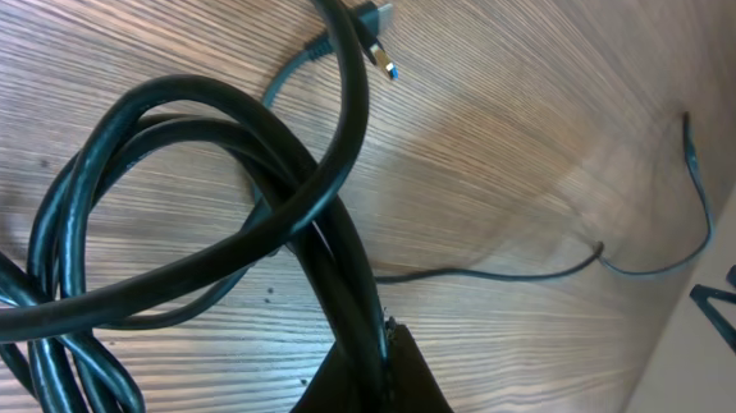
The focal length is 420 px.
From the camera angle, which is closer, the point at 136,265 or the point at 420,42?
the point at 136,265

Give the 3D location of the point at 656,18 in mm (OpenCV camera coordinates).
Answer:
(301, -196, 418)

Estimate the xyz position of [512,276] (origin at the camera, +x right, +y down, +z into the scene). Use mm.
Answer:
(147, 71, 418)

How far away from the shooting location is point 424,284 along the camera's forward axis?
341 millimetres

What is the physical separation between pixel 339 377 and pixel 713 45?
0.685 m

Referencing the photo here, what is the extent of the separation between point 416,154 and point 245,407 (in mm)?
206

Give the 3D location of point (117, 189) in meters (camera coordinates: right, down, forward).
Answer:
(-0.115, -0.008, 0.193)

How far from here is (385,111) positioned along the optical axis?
26.4 cm

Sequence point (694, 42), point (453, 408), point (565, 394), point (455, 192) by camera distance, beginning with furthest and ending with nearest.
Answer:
point (565, 394)
point (694, 42)
point (453, 408)
point (455, 192)

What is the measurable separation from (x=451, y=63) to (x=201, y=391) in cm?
26.4

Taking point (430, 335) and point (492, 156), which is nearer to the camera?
point (492, 156)

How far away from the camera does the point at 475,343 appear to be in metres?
0.419

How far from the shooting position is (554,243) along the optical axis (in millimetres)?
446

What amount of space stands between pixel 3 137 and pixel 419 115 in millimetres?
215

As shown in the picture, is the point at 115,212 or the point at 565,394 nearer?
the point at 115,212

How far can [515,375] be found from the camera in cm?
49.7

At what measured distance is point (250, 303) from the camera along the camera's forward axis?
254 mm

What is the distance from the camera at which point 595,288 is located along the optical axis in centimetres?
55.3

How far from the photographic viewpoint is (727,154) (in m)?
0.701

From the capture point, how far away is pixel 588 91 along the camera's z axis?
1.274ft

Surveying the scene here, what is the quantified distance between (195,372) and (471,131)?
247mm

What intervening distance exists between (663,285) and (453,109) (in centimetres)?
67.4

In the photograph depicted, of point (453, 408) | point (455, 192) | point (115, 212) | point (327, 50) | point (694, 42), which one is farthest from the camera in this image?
point (694, 42)
